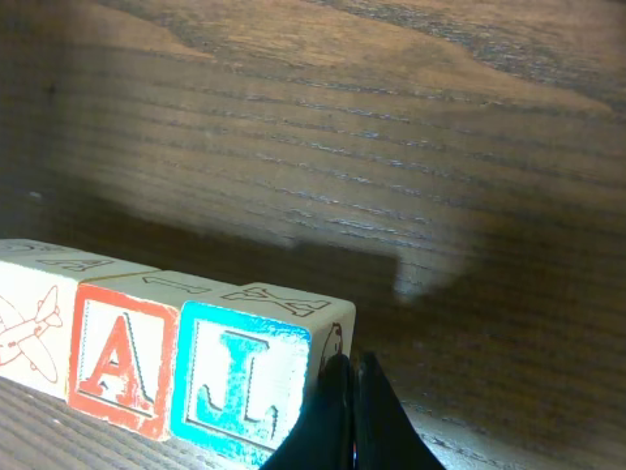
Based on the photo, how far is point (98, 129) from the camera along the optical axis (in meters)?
0.14

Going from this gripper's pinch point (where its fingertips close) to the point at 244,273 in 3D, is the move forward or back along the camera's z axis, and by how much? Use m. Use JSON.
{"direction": "forward", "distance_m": 0.025}

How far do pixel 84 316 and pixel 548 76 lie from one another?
0.387 ft

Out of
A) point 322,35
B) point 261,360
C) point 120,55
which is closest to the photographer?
point 261,360

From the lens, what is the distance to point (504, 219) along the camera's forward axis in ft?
0.31

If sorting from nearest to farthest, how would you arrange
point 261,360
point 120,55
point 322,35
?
1. point 261,360
2. point 322,35
3. point 120,55

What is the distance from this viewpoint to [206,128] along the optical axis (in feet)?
0.41

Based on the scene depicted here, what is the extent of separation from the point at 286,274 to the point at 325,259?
0.040 feet

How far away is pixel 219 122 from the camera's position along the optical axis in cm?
12.2

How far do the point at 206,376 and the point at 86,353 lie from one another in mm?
32

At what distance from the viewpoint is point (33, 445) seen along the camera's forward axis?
0.15 metres

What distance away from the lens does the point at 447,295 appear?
9.9cm

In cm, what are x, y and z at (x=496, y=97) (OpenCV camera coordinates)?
(4.2, -3.2, 9.5)

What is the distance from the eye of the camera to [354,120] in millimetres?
107

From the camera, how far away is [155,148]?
0.13 metres

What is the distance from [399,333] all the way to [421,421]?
0.02 m

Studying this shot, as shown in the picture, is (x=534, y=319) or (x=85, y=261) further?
(x=85, y=261)

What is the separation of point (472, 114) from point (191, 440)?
95mm

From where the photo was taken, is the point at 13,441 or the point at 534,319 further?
the point at 13,441

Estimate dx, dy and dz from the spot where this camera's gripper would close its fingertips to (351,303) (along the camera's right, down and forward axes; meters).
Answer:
(0.003, -0.018, 0.009)

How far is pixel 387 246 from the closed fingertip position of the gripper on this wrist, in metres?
0.04

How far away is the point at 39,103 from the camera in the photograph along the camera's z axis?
149 mm

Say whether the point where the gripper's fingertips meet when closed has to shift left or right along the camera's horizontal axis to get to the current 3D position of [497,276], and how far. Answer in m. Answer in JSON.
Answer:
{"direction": "right", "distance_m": 0.036}

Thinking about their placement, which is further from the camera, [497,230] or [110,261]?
[110,261]

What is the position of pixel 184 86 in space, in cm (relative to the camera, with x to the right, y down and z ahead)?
(-3.7, -4.3, 12.7)

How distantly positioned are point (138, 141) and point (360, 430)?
0.359 ft

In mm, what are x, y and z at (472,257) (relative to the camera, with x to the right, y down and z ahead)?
(38, 5, 97)
